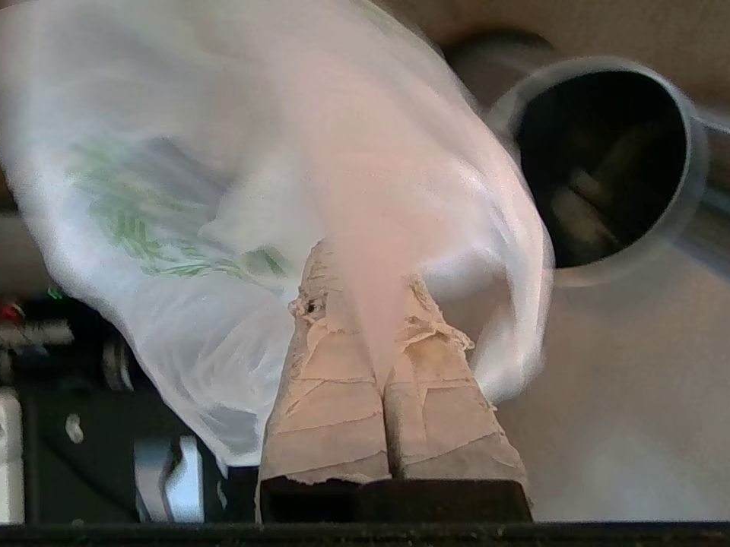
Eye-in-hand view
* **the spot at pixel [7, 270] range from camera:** 0.49 meters
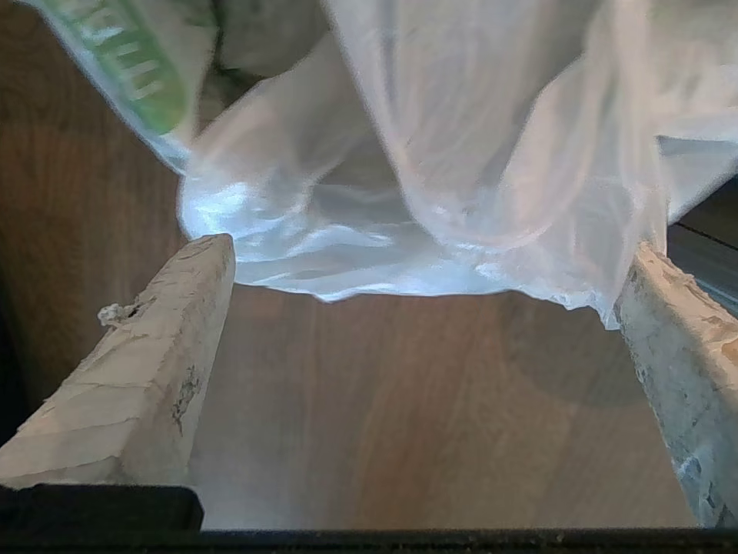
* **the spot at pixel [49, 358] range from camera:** 0.56 meters
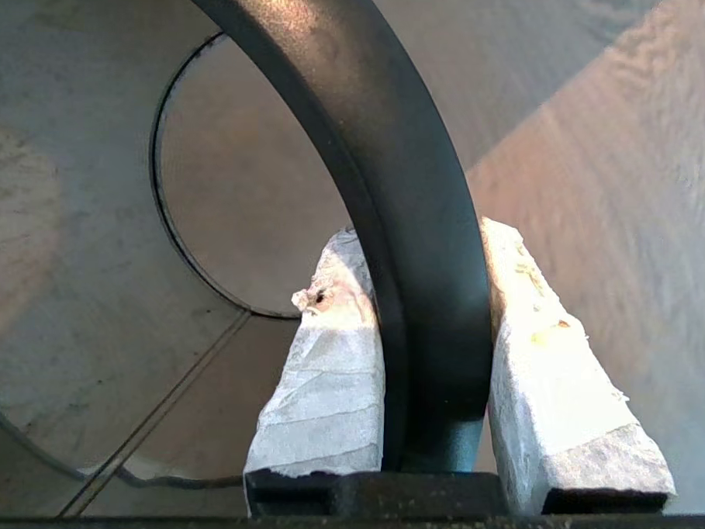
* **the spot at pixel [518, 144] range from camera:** 0.64 meters
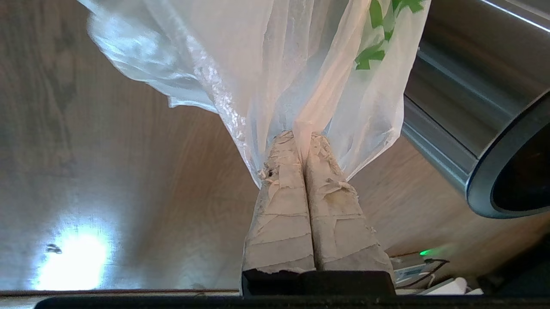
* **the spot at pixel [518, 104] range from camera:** 0.26 meters
